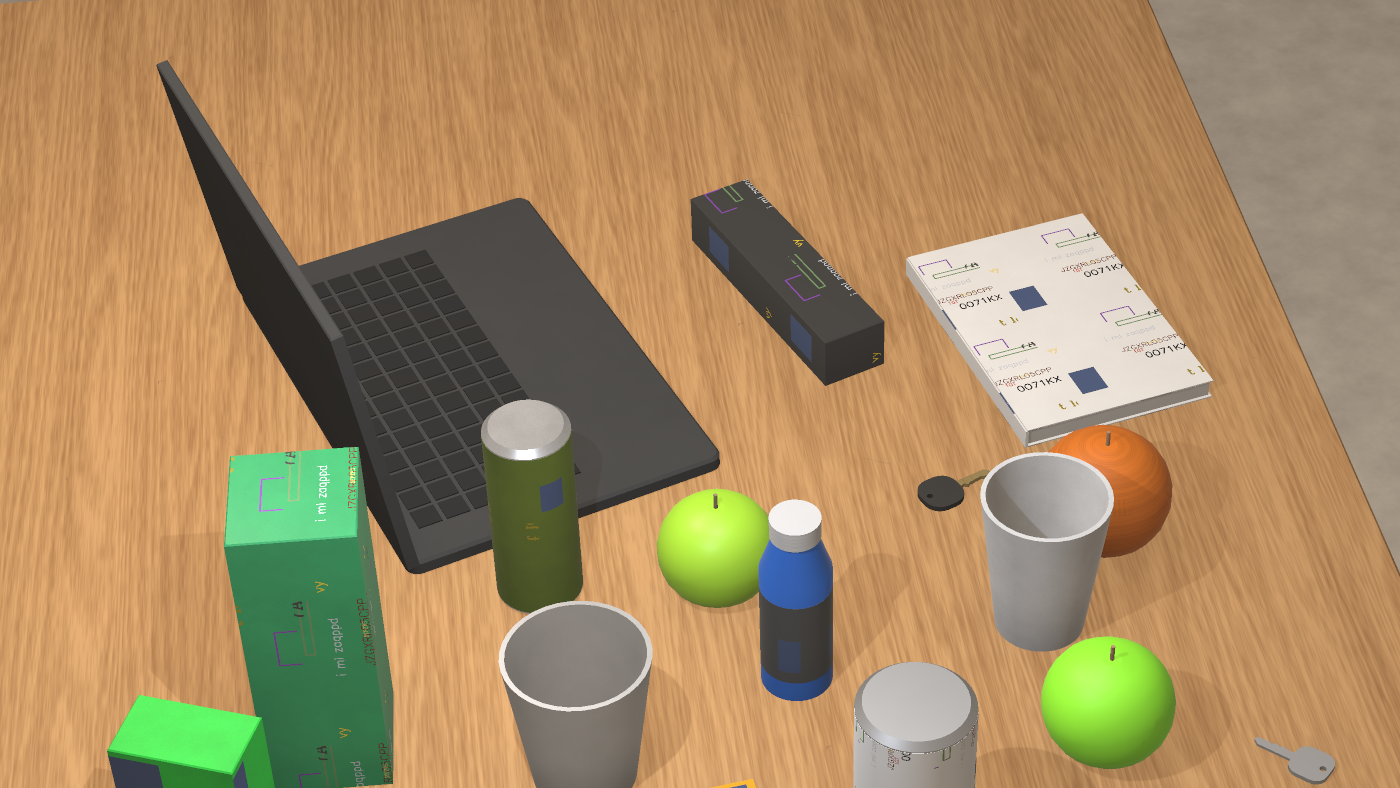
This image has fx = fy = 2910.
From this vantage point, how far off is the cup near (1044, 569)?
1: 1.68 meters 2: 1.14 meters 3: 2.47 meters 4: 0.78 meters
1

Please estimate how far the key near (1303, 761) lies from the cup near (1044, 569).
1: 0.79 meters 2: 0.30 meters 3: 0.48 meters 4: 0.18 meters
4

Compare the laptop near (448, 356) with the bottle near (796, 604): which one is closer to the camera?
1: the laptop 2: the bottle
2

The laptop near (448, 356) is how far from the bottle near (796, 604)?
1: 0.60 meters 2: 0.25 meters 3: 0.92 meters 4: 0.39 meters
4

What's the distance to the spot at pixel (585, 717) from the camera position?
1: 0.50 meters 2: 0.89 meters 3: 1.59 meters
3

